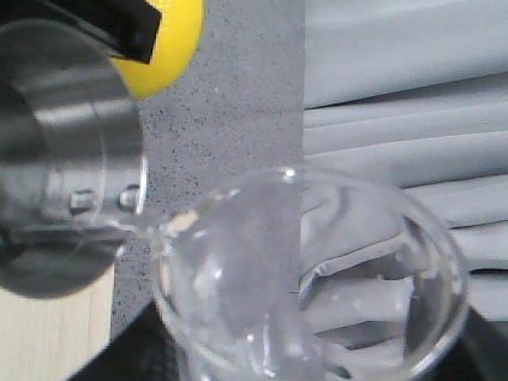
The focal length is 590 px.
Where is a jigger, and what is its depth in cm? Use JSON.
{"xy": [33, 141], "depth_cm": 11.4}
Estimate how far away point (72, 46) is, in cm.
10.6
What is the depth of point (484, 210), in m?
0.549
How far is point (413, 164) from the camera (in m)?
0.597
